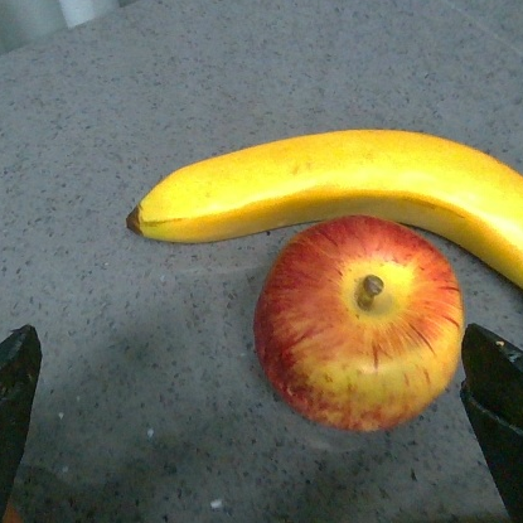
1. Sideways bump of the curved banana with the gripper: trailing edge is left or right, camera view?
Left
2. After a pan to centre the curved banana that stops halfway, on which side of centre does the curved banana remain, left or right?
Right
3. Tapping the loose red apple on its right edge sends it which way, toward the centre or away from the centre of the image?
Toward the centre
